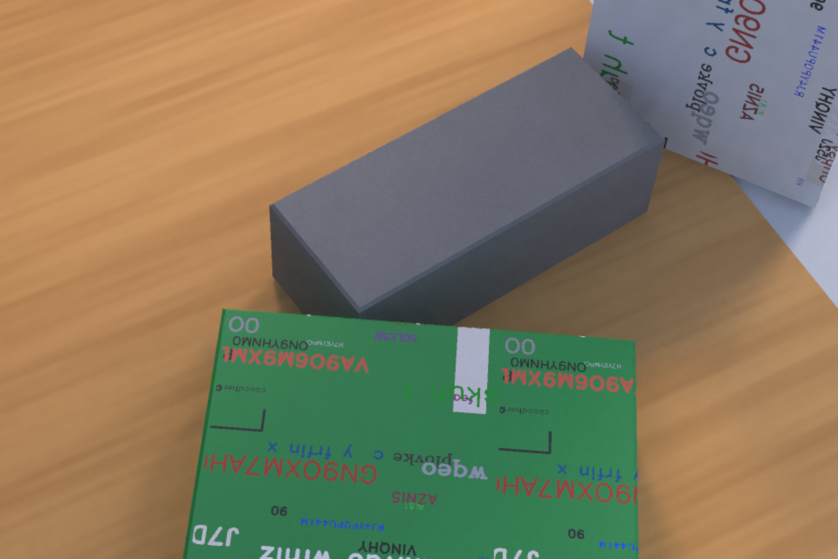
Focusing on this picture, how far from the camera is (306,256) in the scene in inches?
13.43

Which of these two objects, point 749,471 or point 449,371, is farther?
point 749,471

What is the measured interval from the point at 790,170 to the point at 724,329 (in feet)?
0.14

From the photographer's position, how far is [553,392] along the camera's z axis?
32.2 centimetres

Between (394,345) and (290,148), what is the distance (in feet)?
0.26

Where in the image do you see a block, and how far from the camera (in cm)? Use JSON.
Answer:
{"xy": [469, 201], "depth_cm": 34.8}

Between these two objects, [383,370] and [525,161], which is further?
[525,161]

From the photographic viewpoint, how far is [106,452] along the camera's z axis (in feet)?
1.12

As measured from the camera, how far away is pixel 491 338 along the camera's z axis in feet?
1.08

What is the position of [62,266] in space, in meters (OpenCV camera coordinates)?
(-0.079, -0.003, 0.367)

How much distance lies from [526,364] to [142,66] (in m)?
0.14

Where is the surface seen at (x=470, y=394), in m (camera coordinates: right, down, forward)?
(0.010, 0.022, 0.321)

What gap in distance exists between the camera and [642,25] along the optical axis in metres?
0.37

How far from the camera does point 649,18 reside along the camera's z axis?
0.36 m

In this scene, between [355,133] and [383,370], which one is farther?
[355,133]

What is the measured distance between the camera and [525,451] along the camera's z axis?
314 millimetres

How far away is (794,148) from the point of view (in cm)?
37.3

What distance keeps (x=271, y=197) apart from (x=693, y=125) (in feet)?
0.33
